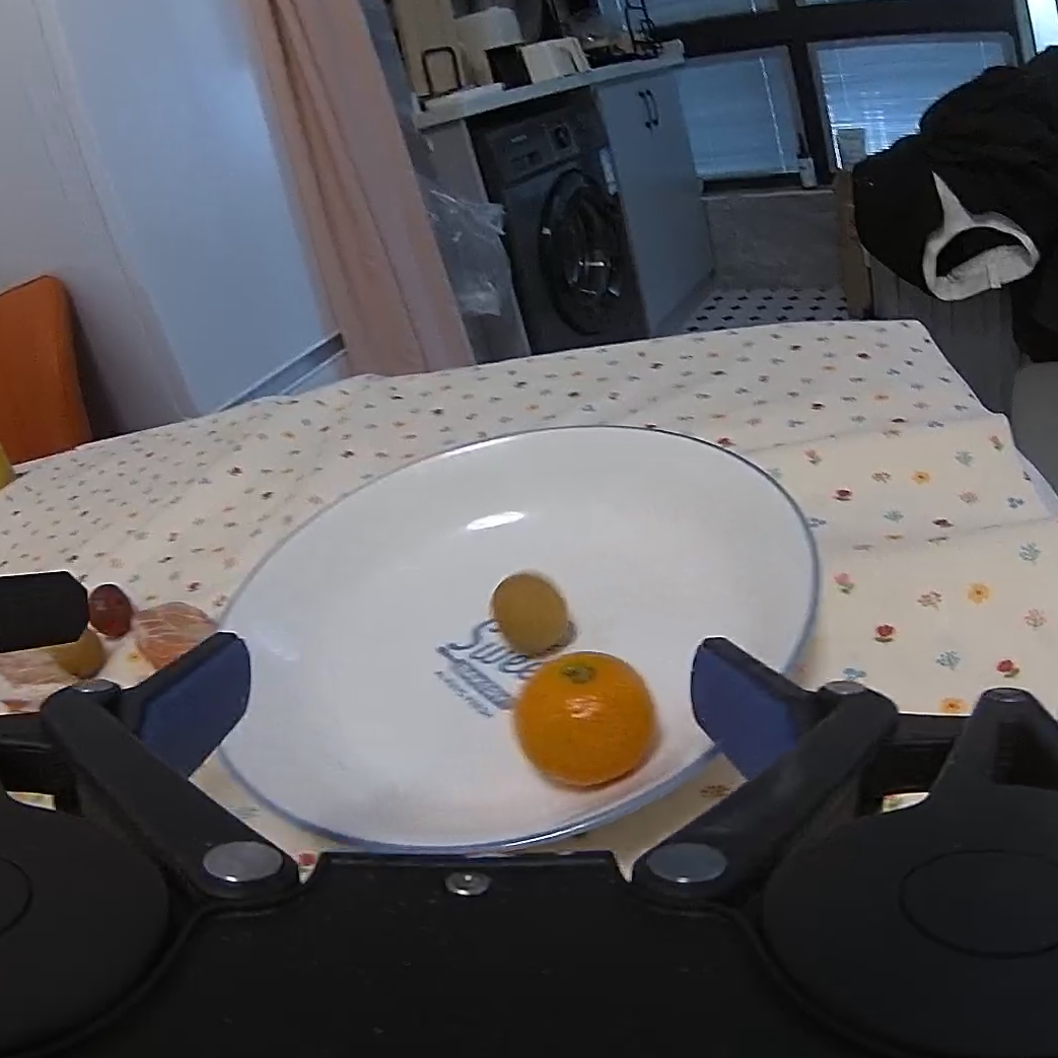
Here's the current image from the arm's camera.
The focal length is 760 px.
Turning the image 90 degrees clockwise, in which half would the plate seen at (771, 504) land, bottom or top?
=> bottom
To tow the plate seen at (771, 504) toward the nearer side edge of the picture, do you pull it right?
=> yes
